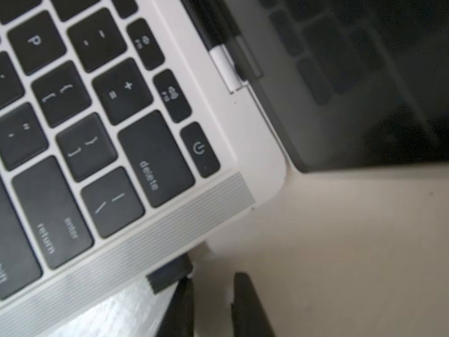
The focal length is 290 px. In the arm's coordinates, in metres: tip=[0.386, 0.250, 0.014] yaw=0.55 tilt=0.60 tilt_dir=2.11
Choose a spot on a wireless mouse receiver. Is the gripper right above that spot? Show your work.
Wireless mouse receiver: at (169, 272)
Going straight down, the gripper lands at: (205, 295)
Offset right in the image ≈ -0.012 m
Offset up in the image ≈ 0.009 m
Image right, in the arm's axes = (cos(yaw), sin(yaw)) = (cos(0.55), sin(0.55)) = (0.853, 0.523)
Image up, in the arm's axes = (-sin(yaw), cos(yaw)) = (-0.523, 0.853)
Move = offset right × image right + offset up × image up = -0.012 × (0.853, 0.523) + 0.009 × (-0.523, 0.853) = (-0.015, 0.001) m
Goal = tip + move = (0.386, 0.250) + (-0.015, 0.001) = (0.371, 0.251) m
Distance to move = √((-0.015)² + 0.001²) = 0.015 m
Lined up (within 0.02 m)? 0.015 < 0.02, so yes
